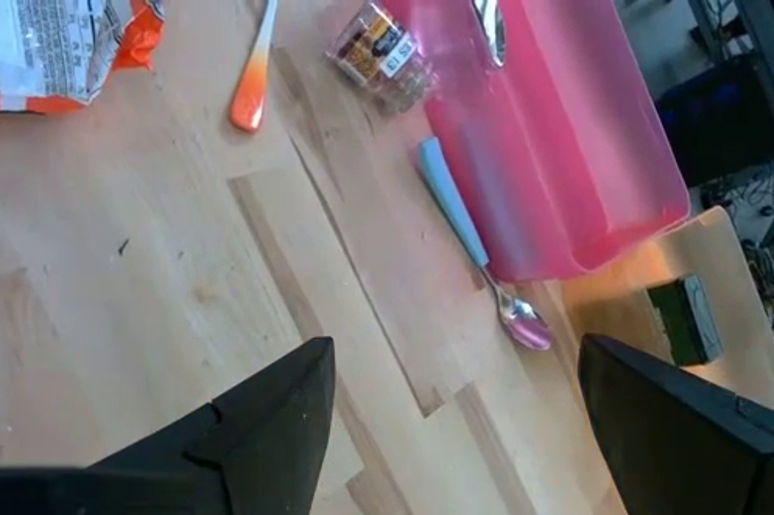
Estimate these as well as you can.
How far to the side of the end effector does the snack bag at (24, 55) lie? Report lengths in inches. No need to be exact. Left by 6 in
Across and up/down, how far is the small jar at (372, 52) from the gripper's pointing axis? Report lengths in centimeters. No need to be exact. Left by 4 cm, up by 7 cm
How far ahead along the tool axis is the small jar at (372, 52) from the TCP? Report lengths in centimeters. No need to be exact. 20 cm
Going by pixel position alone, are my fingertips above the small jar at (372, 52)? No
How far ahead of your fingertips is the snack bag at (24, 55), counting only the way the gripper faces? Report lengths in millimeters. 94 mm
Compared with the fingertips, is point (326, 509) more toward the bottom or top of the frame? Bottom
